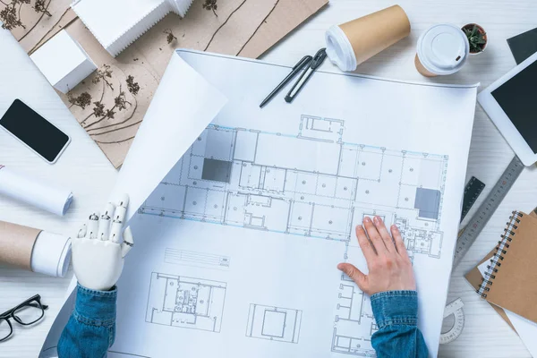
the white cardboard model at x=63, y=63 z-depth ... 1.50 metres
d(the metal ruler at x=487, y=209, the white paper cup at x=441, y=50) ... 0.35 metres
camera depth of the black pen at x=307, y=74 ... 1.53 metres
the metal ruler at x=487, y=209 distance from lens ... 1.59 metres
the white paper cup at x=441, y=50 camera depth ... 1.48 metres
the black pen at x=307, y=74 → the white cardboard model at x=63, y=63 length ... 0.49 metres
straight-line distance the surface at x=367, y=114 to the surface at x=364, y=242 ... 0.26 metres
